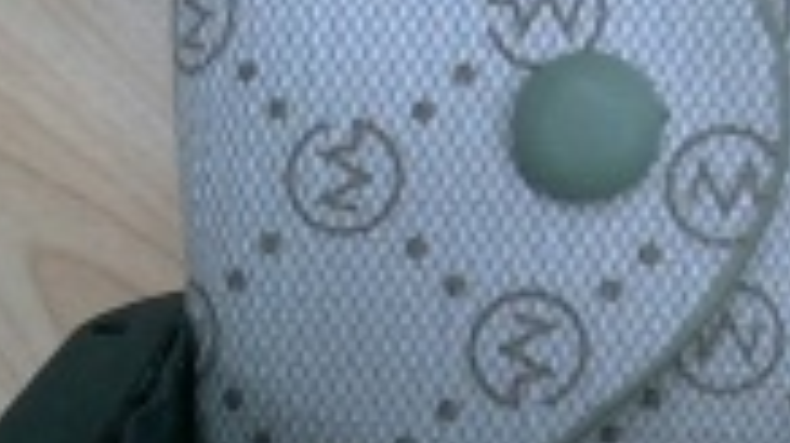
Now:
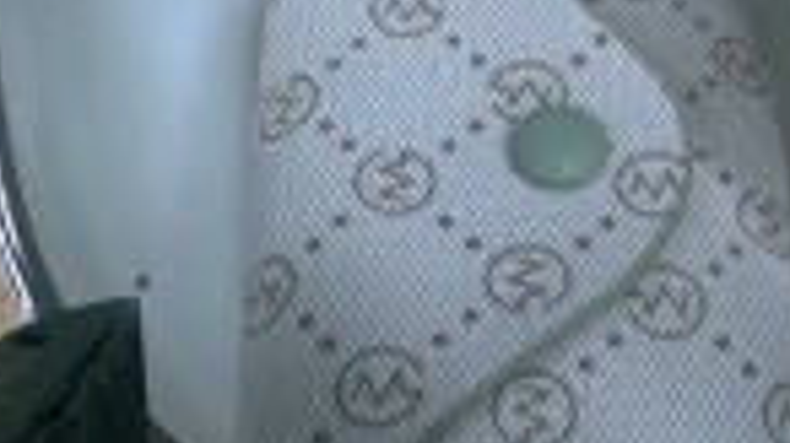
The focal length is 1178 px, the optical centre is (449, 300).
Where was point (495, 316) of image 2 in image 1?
moved
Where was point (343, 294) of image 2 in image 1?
moved
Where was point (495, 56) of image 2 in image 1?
moved
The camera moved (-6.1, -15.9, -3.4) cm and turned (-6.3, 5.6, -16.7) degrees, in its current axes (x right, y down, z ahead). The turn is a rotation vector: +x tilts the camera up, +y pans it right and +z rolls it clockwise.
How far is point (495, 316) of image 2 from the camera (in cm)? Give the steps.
Same point in image 1: it moved, so can't triangulate
Estimated depth ≈ 9.6 cm
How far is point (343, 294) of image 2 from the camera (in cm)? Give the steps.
Same point in image 1: it moved, so can't triangulate
Estimated depth ≈ 9.9 cm
